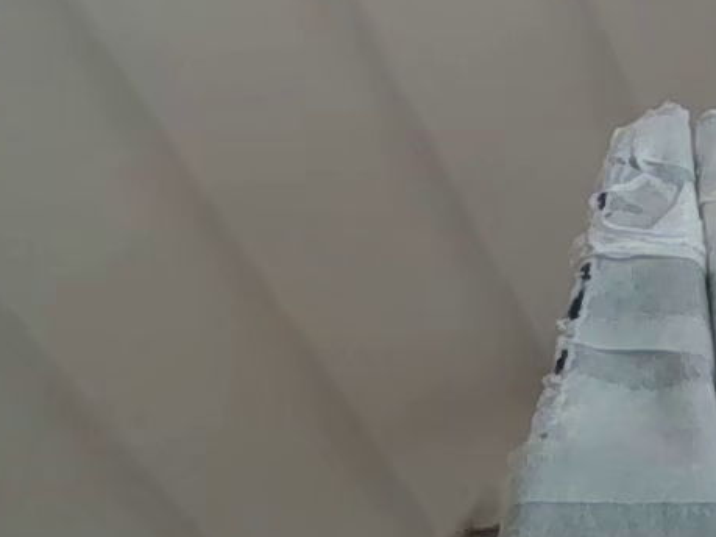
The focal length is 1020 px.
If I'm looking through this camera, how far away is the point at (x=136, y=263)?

36.2cm

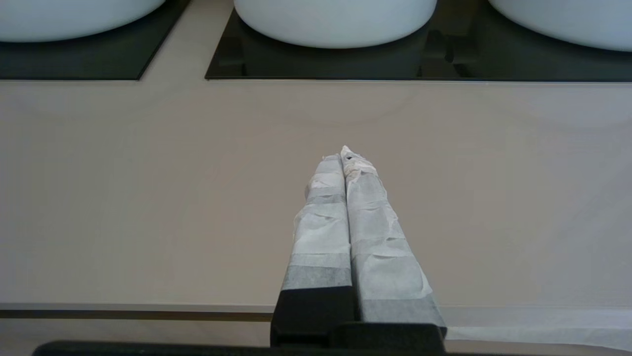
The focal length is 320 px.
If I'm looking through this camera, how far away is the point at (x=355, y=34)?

39.6cm

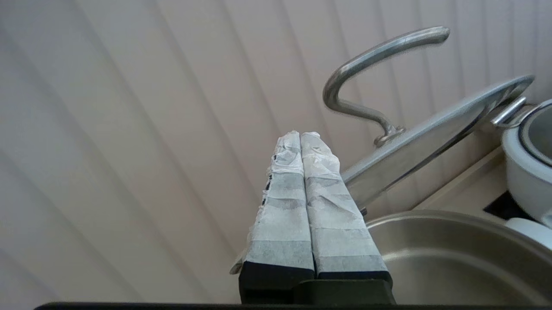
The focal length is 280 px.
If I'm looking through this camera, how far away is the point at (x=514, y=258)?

35.5cm

